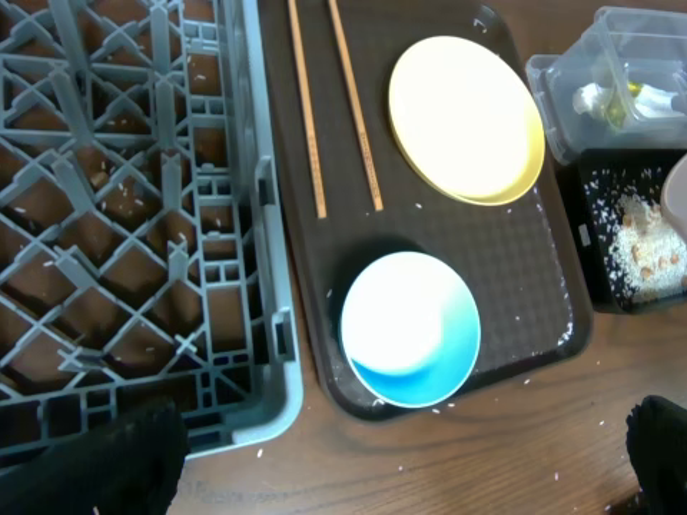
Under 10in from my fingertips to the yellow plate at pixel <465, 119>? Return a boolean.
false
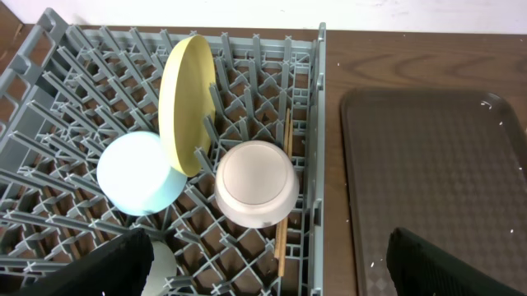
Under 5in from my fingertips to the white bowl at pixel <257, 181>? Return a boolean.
false
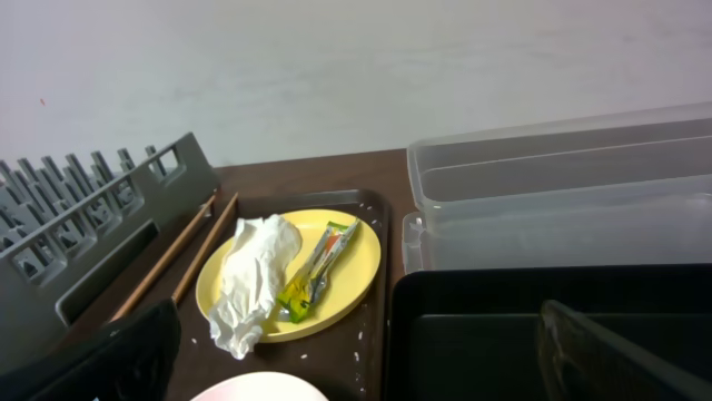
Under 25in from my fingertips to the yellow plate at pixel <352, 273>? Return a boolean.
true
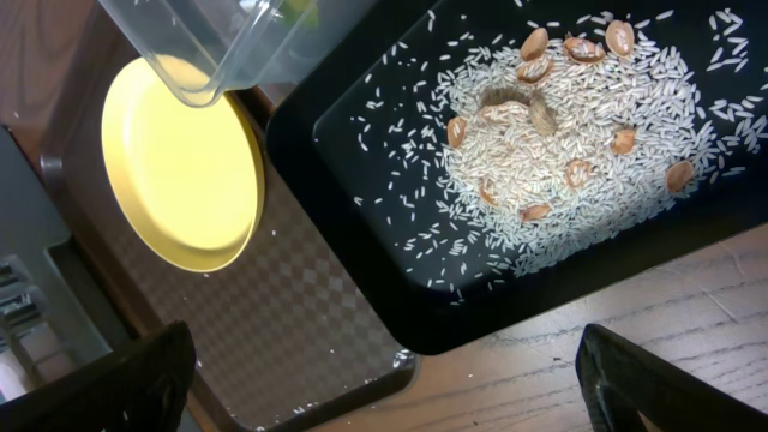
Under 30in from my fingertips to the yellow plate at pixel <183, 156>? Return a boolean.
true
